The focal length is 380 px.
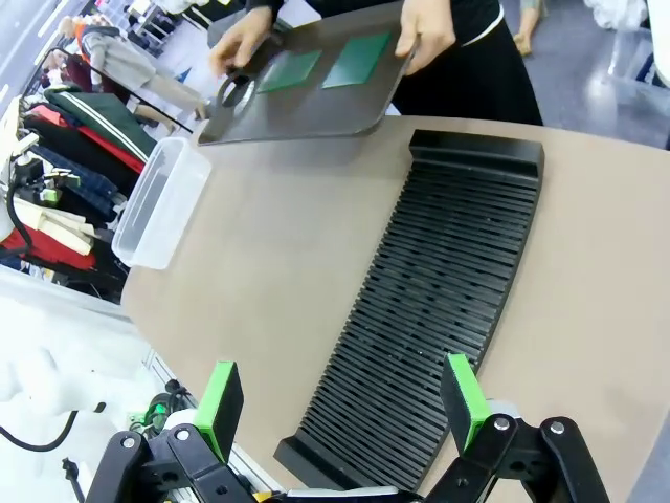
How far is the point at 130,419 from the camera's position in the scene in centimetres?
88.5

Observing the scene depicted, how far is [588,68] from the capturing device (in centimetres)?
126.5

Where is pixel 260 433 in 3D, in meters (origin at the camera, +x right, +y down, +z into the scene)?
(-0.118, 0.269, 0.539)

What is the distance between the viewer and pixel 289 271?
61.4 centimetres

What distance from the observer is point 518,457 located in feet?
0.30

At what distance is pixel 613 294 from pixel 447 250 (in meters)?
0.20

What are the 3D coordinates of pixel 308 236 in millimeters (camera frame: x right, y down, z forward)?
(-45, -38, 614)

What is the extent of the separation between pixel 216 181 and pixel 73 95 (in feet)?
4.23

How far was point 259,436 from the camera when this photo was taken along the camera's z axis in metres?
0.54

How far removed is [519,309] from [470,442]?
32.3 centimetres

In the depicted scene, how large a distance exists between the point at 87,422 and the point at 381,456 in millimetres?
1569

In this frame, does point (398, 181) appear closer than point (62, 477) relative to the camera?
Yes

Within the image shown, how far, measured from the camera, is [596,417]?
11.37 inches

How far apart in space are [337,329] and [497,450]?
17.08 inches

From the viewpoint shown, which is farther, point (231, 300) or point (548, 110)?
point (548, 110)

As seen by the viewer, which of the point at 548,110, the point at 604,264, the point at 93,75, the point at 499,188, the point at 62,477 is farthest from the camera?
the point at 93,75

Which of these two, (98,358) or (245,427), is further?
(98,358)

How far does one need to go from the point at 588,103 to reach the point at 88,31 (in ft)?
10.87

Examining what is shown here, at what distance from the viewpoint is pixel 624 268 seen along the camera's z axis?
316mm

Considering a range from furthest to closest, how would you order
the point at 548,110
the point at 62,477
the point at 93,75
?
the point at 93,75, the point at 548,110, the point at 62,477

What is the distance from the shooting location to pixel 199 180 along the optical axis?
0.86 metres

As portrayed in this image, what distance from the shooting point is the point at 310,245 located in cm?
60.3

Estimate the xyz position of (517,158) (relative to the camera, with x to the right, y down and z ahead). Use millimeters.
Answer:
(209, -116, 392)
